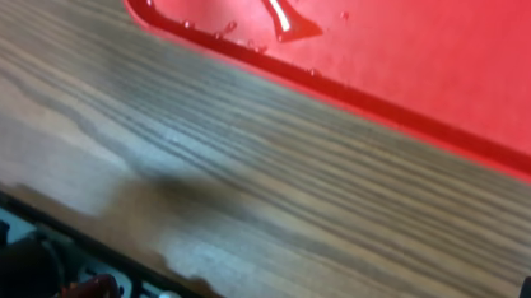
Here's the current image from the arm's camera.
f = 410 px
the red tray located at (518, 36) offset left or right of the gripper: Right 13cm
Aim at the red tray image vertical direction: Up
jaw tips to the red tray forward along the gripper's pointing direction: 20cm
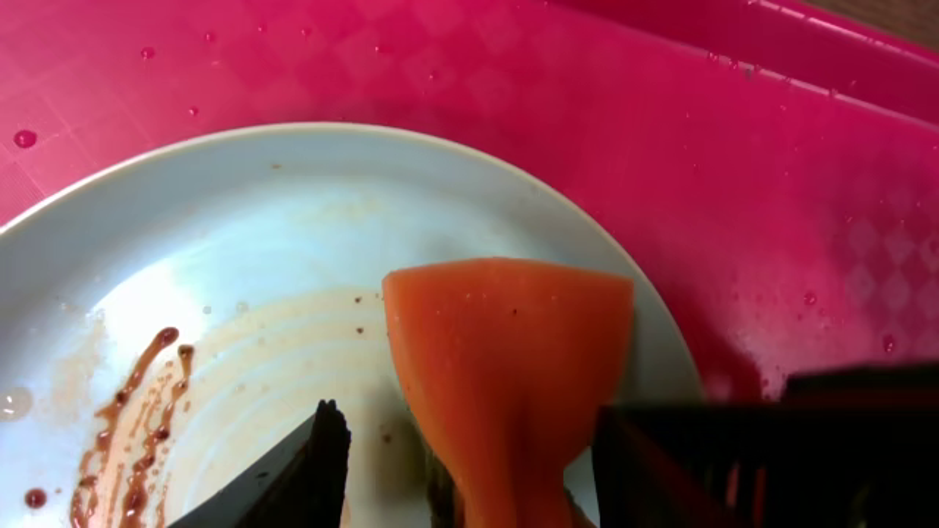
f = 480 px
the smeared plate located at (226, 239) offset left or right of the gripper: Left 6cm
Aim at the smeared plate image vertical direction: Up
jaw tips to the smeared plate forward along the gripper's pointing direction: 3cm
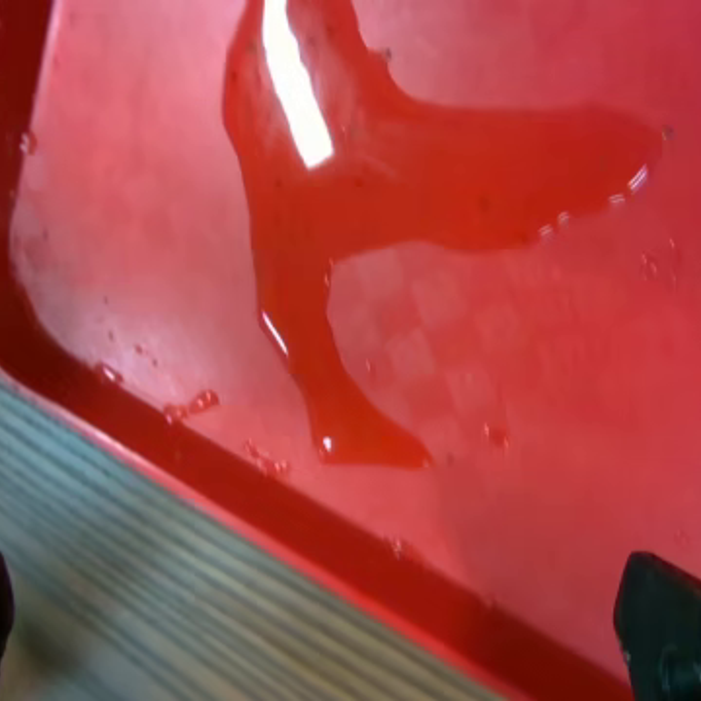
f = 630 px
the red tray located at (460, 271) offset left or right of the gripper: Right 4cm
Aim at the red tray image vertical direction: Up
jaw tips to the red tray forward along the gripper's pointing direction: 9cm
